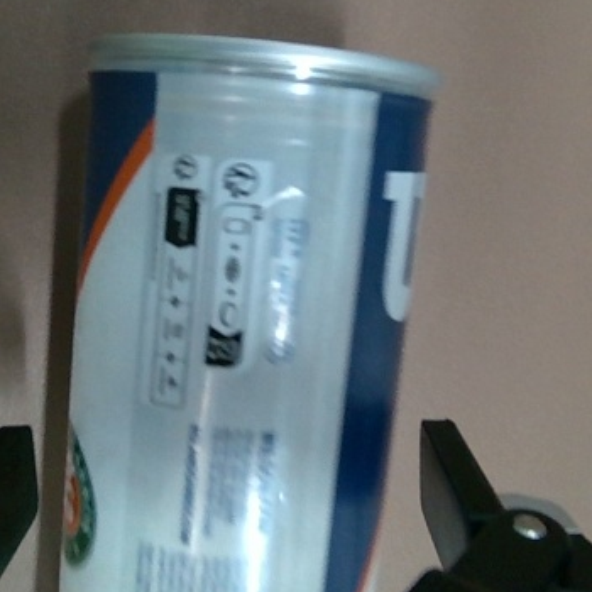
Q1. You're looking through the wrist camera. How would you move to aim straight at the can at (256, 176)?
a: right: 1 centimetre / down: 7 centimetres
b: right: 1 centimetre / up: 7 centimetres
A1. b

